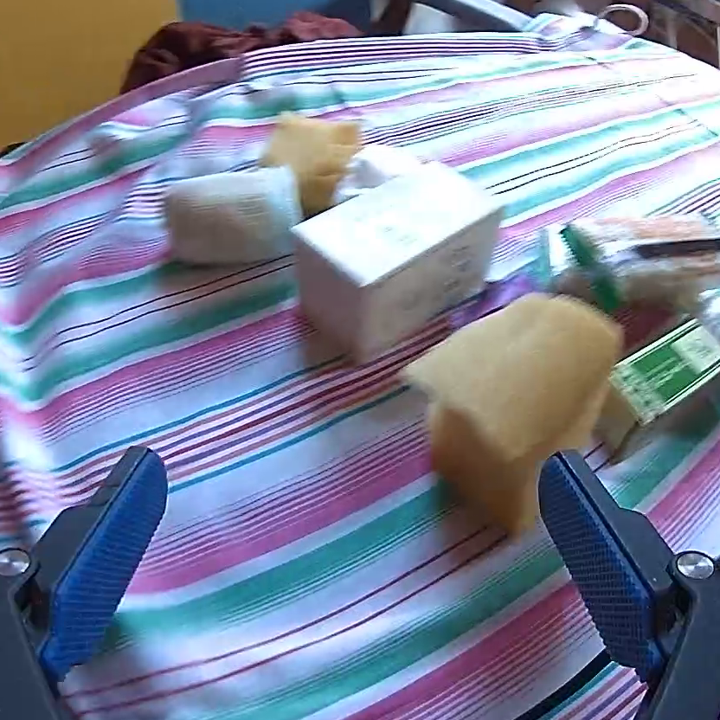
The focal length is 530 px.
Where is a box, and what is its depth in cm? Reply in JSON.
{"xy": [395, 255], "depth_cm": 22.4}
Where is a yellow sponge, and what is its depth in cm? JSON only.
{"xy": [516, 388], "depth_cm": 14.7}
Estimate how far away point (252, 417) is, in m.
0.225
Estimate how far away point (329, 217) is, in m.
0.240
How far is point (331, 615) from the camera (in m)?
0.164
